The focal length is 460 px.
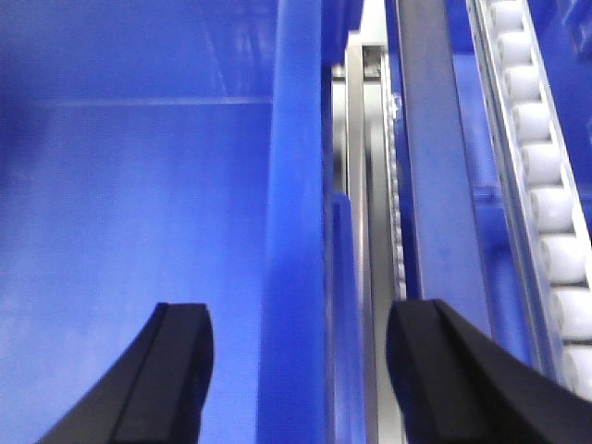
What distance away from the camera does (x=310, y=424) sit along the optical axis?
133 mm

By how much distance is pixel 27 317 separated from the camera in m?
0.285

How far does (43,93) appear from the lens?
0.330 metres

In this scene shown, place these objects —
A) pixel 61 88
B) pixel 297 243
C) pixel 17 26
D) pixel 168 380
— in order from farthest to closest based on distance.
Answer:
1. pixel 61 88
2. pixel 17 26
3. pixel 297 243
4. pixel 168 380

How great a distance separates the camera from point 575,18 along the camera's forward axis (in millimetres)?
363

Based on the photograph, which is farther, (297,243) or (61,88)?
(61,88)

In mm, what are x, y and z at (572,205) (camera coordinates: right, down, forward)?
(181, -1, 301)

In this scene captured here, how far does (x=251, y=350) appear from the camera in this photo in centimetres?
27.0

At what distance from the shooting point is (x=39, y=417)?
0.850ft

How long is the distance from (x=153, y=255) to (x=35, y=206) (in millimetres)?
94

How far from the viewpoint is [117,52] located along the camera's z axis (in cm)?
29.0

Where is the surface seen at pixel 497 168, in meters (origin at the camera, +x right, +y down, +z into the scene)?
(0.153, -0.029, 0.346)

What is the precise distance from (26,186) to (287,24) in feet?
0.756

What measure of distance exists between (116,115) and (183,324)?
277 mm

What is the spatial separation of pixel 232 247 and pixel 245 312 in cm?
4.3

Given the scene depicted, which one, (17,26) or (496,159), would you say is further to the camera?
(496,159)

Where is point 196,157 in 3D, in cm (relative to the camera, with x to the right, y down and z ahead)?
(-6.9, -3.5, 32.1)

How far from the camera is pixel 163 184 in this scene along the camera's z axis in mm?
316

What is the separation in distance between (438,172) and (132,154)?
0.687 ft

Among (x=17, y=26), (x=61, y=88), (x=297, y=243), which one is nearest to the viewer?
(x=297, y=243)

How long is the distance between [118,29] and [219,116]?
0.086 m

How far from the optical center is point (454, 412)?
0.257 ft

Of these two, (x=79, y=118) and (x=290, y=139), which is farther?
(x=79, y=118)
